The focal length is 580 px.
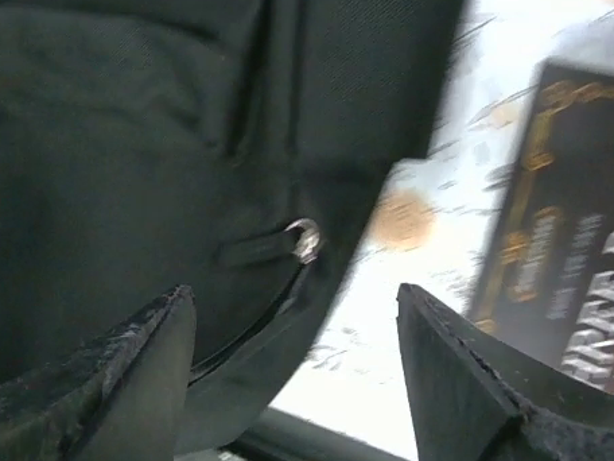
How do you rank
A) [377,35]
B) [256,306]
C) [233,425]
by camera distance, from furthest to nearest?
1. [233,425]
2. [256,306]
3. [377,35]

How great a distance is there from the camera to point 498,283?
0.241m

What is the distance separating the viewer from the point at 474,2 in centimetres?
23.6

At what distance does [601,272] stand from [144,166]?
0.208m

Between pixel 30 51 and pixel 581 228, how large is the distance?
26.3cm

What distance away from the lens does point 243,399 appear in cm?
27.4

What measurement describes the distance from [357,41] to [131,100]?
116 millimetres

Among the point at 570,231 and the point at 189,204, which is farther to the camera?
the point at 189,204

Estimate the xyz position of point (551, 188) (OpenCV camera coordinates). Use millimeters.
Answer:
(94, -16, 224)

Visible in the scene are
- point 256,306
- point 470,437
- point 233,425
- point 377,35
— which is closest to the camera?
point 470,437

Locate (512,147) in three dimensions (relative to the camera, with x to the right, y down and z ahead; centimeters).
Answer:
(8.4, -3.4, 23.8)

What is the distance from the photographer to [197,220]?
0.273 m

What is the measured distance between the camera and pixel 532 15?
0.227 meters

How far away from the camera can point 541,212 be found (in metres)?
0.228

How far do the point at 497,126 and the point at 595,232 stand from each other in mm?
57

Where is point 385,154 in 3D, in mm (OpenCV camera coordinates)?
(30, -29, 225)

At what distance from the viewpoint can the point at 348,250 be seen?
25.0 cm

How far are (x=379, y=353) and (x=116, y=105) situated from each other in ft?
0.573

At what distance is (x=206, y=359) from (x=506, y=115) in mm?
163

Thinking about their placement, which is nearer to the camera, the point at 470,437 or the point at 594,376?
the point at 470,437

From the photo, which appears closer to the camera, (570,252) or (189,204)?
(570,252)

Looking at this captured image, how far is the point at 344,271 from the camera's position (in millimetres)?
262

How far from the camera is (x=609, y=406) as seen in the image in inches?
2.87
